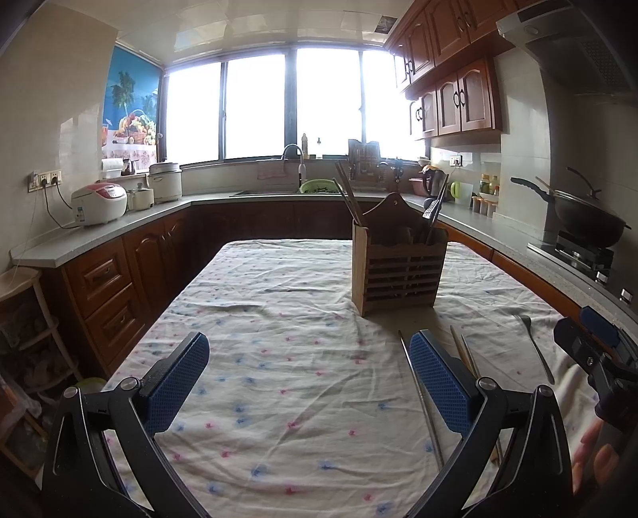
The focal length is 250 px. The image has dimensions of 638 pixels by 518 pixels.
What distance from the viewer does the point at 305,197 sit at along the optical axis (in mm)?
1519

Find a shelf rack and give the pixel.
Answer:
[24, 339]

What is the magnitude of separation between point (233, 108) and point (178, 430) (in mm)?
2521

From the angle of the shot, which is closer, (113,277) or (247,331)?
(247,331)

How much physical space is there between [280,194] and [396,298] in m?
1.330

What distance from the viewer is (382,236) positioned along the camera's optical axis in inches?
15.46

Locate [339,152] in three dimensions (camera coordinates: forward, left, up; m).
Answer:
(2.106, -0.304, 1.013)

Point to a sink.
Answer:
[266, 193]

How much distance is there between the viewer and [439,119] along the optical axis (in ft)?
4.251

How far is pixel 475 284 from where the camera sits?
0.458 m

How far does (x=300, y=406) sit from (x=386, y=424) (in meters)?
0.089

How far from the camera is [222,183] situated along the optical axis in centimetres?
205.5

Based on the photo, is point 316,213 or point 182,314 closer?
point 182,314

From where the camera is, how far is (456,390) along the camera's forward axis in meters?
0.061

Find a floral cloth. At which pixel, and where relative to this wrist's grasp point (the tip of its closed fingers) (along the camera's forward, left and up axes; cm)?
[279,327], offset (22.0, 4.0, -6.1)

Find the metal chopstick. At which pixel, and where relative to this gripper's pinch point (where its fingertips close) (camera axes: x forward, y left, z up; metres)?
(422,399), offset (0.085, -0.126, -0.115)

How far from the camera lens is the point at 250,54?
1.726 metres

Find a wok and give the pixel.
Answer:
[586, 219]

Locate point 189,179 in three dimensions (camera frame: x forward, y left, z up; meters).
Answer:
(2.063, 1.115, 0.781)

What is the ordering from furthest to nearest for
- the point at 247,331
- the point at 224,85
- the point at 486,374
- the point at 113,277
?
the point at 224,85 > the point at 113,277 > the point at 247,331 > the point at 486,374

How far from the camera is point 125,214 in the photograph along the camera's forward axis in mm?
1144

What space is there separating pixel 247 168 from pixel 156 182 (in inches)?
31.86
